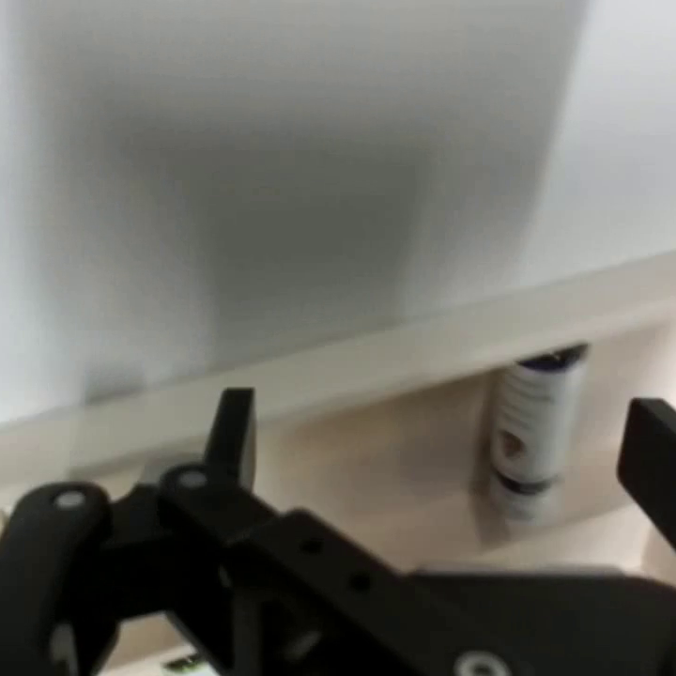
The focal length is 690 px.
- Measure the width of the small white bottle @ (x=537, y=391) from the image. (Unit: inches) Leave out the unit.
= 1.0
